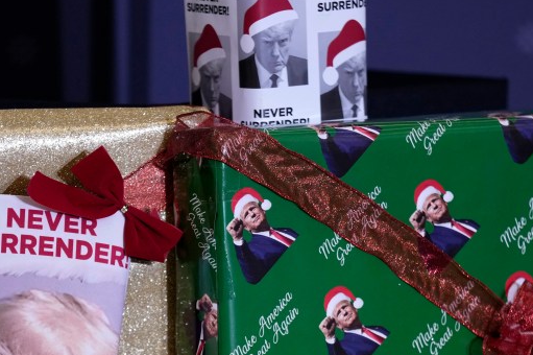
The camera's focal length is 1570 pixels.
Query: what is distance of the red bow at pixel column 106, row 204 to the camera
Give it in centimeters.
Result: 164
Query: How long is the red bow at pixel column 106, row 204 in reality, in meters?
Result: 0.16
